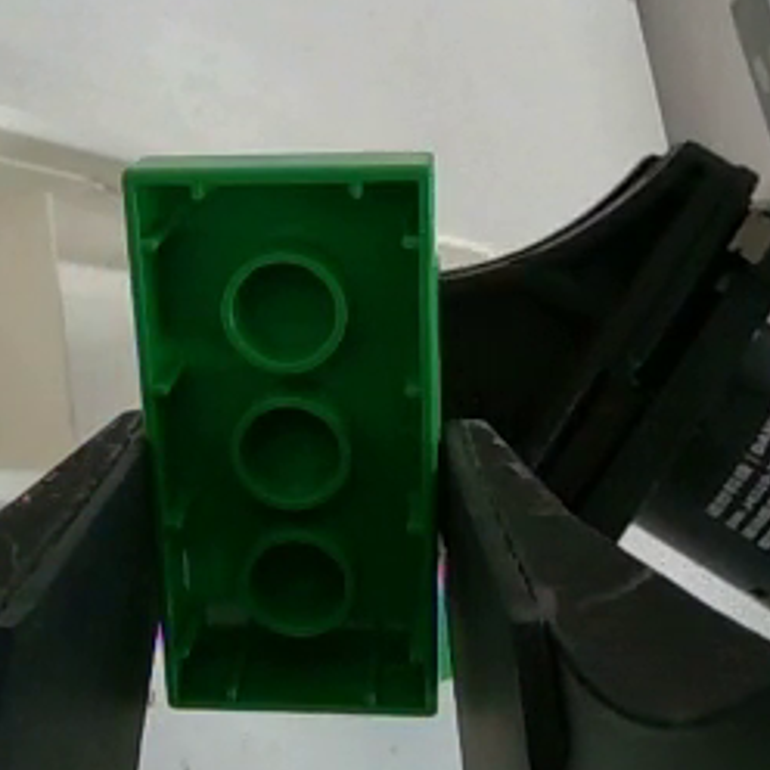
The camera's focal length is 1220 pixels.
How wide does the green lego measure?
Answer:
roughly 0.031 m
Measure the green lego for me, longest side.
Answer:
roughly 0.062 m
